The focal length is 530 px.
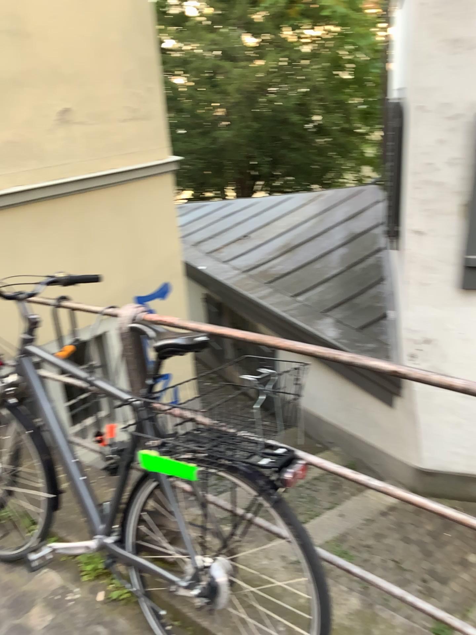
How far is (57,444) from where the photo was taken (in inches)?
72.2

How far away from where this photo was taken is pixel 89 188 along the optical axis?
4.09m

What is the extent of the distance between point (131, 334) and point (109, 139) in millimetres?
2952

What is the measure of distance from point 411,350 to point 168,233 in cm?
235

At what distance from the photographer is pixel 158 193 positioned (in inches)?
182

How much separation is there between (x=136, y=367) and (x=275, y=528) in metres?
0.85

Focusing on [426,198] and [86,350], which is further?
[86,350]

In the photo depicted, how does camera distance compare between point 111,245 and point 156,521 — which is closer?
point 156,521

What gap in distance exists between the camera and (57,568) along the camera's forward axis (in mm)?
2018

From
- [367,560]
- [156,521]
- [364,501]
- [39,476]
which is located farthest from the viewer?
[364,501]

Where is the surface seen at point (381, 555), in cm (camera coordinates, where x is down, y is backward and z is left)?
(186, -409, -111)

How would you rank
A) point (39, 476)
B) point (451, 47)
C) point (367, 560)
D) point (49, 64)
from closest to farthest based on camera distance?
point (39, 476), point (451, 47), point (49, 64), point (367, 560)

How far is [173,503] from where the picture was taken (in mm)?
1739

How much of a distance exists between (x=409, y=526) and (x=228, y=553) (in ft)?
10.3

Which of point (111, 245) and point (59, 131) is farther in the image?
point (111, 245)

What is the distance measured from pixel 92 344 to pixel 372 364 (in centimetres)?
365

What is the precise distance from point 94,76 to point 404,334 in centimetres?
309

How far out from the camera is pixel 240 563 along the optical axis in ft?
6.16

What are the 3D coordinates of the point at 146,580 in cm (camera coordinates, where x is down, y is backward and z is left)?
(88, -174, 31)

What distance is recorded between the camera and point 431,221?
371 centimetres

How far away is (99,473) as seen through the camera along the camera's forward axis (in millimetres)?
2414

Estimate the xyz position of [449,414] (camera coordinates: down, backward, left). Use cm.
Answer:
(80, -426, -170)

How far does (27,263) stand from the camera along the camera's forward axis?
3.83 m
